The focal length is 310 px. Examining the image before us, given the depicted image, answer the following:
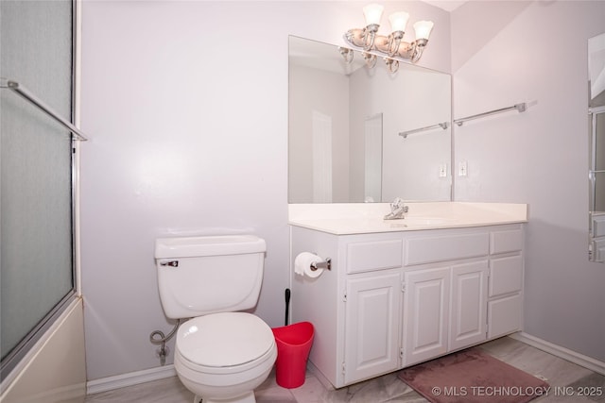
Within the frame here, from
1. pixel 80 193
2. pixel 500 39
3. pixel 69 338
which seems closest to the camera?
pixel 69 338

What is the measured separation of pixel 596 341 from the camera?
1.65 m

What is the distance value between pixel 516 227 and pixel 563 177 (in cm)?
37

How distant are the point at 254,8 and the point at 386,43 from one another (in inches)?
36.0

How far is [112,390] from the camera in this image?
146cm

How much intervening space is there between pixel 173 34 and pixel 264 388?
70.5 inches

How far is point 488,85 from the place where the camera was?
2.14 meters

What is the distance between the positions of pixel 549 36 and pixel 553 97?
37cm

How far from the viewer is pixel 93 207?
1.42 meters

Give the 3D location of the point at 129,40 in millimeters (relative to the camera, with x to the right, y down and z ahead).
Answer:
(-813, -762, 1460)

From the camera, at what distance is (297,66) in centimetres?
181

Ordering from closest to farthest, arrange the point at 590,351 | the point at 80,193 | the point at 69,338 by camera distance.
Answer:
1. the point at 69,338
2. the point at 80,193
3. the point at 590,351

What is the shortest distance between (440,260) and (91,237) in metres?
1.71

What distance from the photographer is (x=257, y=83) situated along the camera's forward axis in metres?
1.72

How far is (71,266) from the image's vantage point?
4.38ft

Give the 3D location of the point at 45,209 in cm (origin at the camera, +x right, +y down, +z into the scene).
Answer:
(-88, 3, 106)

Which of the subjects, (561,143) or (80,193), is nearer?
(80,193)

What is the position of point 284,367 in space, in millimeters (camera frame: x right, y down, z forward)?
(-88, 798, 1485)

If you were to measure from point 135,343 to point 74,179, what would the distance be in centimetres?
82

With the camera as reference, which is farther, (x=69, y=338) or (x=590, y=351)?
(x=590, y=351)

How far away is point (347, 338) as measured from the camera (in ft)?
4.50

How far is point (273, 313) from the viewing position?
5.86 feet

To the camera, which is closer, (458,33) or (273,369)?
(273,369)
